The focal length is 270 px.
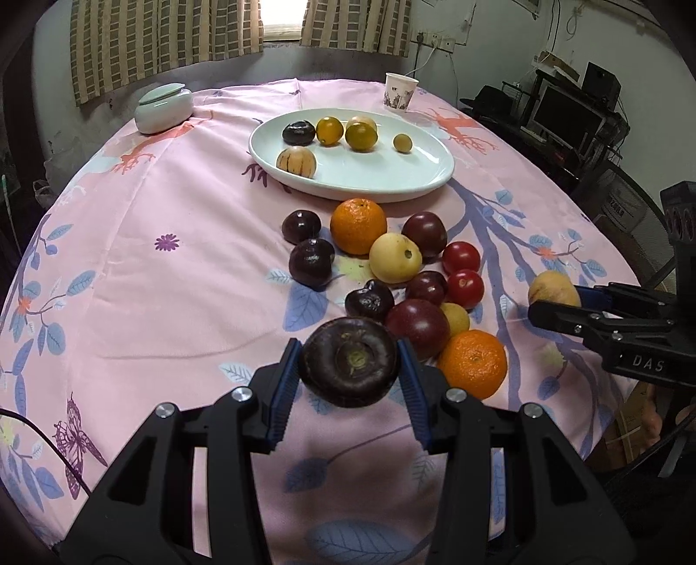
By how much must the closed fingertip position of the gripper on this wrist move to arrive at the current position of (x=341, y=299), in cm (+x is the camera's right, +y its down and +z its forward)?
(-0.4, -1.8, 5.9)

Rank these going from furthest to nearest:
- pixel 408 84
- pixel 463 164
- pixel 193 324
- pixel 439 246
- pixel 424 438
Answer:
pixel 408 84 → pixel 463 164 → pixel 439 246 → pixel 193 324 → pixel 424 438

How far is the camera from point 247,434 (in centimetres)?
6.4

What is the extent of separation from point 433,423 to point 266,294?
148 mm

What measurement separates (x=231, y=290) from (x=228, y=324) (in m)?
0.029

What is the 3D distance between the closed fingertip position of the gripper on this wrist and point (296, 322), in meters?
0.056

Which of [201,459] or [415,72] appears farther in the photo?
[415,72]

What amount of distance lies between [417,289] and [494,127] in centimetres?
131.0

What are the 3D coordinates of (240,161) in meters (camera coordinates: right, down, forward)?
(-0.136, -0.145, 0.298)

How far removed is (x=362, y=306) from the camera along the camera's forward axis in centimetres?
16.9

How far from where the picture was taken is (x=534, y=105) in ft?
3.491

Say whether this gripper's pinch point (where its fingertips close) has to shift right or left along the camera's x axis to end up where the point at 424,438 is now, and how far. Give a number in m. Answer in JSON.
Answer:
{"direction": "right", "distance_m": 0.024}

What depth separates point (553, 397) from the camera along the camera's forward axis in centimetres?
13.2

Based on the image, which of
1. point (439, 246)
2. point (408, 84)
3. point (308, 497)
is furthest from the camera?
point (408, 84)

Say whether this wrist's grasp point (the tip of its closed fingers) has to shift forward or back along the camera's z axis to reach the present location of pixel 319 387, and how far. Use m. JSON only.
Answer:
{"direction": "back", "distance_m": 0.026}

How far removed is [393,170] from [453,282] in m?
0.185

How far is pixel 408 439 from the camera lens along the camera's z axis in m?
0.127

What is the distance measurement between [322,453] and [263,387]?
0.067 metres

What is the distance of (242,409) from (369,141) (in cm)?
33.9

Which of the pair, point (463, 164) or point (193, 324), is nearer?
point (193, 324)

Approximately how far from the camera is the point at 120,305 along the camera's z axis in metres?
0.159

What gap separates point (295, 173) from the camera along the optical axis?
9.76 inches

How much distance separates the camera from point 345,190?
22.4cm

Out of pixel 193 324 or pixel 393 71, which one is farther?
pixel 393 71

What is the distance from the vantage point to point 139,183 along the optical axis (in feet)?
0.862

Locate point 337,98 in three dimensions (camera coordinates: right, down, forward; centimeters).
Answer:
(-2.3, -41.4, 52.3)

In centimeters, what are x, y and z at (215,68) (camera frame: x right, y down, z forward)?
(-57.2, -89.9, 79.0)
